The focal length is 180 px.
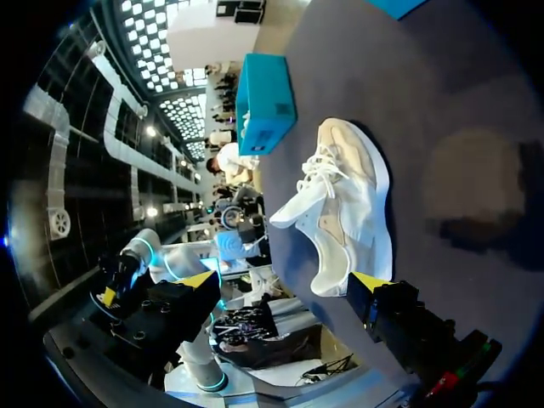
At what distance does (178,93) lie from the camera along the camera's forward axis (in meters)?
5.229

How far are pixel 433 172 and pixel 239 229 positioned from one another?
290.8cm

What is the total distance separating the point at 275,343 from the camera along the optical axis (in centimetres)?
213.4

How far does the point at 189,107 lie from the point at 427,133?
27.333 feet

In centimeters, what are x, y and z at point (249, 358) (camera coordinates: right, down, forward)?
(-54.0, 234.2, 204.1)

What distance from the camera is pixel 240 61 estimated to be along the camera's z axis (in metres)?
4.274

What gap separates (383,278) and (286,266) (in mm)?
592

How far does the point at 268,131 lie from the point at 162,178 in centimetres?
784.2

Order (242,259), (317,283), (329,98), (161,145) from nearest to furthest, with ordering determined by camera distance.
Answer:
(317,283) → (329,98) → (242,259) → (161,145)

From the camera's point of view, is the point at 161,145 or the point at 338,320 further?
the point at 161,145

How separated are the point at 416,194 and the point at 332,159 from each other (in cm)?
12.5

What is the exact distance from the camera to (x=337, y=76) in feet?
0.914

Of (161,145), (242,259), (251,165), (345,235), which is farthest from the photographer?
(161,145)

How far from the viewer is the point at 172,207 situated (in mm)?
6901

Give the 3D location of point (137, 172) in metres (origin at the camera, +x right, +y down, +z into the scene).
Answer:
(-5.166, -1.266, 4.643)

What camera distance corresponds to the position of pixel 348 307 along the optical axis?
0.353 meters

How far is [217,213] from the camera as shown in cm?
365.6

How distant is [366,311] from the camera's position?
0.074 meters

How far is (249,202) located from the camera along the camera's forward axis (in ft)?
12.565

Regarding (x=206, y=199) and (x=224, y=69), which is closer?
(x=224, y=69)

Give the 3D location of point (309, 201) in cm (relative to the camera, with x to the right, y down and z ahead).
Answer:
(3.1, -0.9, 21.5)

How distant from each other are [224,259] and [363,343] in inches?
123.86

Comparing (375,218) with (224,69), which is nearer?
(375,218)
